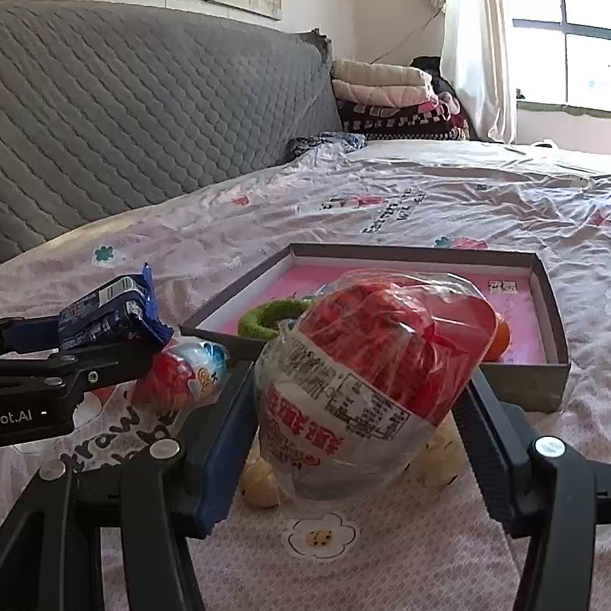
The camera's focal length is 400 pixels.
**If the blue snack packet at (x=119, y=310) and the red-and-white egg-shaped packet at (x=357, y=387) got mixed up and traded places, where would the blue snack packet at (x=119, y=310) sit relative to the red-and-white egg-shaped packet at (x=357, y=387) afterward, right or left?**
Right

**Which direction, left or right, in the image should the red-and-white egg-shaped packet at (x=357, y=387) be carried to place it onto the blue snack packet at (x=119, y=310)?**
Left

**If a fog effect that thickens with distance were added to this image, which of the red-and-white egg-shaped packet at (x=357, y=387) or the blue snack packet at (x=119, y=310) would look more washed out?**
The blue snack packet

